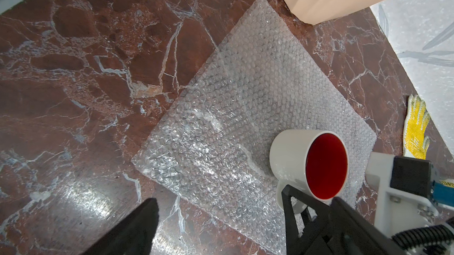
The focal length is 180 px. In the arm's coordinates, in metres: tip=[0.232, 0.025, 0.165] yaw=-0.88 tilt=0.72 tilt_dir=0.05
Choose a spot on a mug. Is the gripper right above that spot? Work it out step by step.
Mug: pixel (289, 157)
Going straight down, the gripper lands at: (188, 157)
Offset right in the picture ≈ 0.124 m
Offset up in the picture ≈ -0.001 m
Picture right, in the arm's axes = (cos(yaw), sin(yaw)) = (cos(-0.88), sin(-0.88)) = (0.637, -0.771)
Picture up, in the arm's axes = (-sin(yaw), cos(yaw)) = (0.771, 0.637)
Move = offset right × picture right + offset up × picture up = 0.124 × (0.637, -0.771) + (-0.001) × (0.771, 0.637) = (0.078, -0.096) m
Goal = tip + move = (0.232, 0.025) + (0.078, -0.096) = (0.310, -0.071) m
Distance to move = √(0.078² + (-0.096)²) = 0.124 m
Lined up (within 0.02 m)? 0.124 ≥ 0.02, so no
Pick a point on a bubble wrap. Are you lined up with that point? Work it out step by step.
Bubble wrap: pixel (251, 80)
Going straight down, the gripper lands at: (188, 157)
Offset right in the picture ≈ 0.095 m
Offset up in the picture ≈ 0.106 m
Picture right, in the arm's axes = (cos(yaw), sin(yaw)) = (cos(-0.88), sin(-0.88)) = (0.637, -0.771)
Picture up, in the arm's axes = (-sin(yaw), cos(yaw)) = (0.771, 0.637)
Move = offset right × picture right + offset up × picture up = 0.095 × (0.637, -0.771) + 0.106 × (0.771, 0.637) = (0.142, -0.006) m
Goal = tip + move = (0.232, 0.025) + (0.142, -0.006) = (0.374, 0.019) m
Distance to move = √(0.142² + (-0.006)²) = 0.142 m
Lined up (within 0.02 m)? 0.142 ≥ 0.02, so no
